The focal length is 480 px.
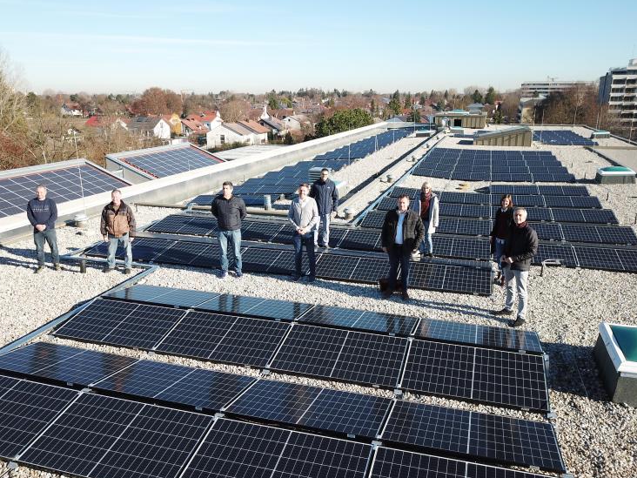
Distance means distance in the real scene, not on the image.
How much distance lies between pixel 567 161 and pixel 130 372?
32073 mm

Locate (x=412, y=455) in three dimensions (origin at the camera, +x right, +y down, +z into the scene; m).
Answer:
(1.04, 2.41, 5.33)

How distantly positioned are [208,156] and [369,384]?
82.8 feet

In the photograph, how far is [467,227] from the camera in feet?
49.6

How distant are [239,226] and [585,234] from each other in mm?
10291

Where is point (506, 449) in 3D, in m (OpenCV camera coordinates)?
(2.14, 2.39, 5.44)

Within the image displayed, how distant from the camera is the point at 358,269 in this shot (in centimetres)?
1136

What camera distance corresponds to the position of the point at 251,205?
19386mm

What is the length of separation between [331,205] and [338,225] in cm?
245

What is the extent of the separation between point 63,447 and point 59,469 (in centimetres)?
31

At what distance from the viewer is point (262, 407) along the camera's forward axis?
6.19 metres

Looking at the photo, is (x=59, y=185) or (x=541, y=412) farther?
(x=59, y=185)

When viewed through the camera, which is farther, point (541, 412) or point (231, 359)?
point (231, 359)

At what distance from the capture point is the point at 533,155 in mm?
31546

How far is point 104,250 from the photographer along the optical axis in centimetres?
1278

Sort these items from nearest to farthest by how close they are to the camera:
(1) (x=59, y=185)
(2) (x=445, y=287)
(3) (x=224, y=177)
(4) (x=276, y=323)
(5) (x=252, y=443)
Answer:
(5) (x=252, y=443), (4) (x=276, y=323), (2) (x=445, y=287), (1) (x=59, y=185), (3) (x=224, y=177)

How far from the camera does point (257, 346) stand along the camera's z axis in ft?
25.3

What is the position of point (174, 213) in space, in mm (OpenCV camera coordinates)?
(-5112, -895, 17171)

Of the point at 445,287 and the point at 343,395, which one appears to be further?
the point at 445,287

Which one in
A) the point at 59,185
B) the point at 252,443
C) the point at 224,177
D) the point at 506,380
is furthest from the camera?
the point at 224,177

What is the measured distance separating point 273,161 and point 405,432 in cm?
2705

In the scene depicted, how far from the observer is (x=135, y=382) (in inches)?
268

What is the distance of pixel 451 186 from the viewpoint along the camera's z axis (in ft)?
76.1
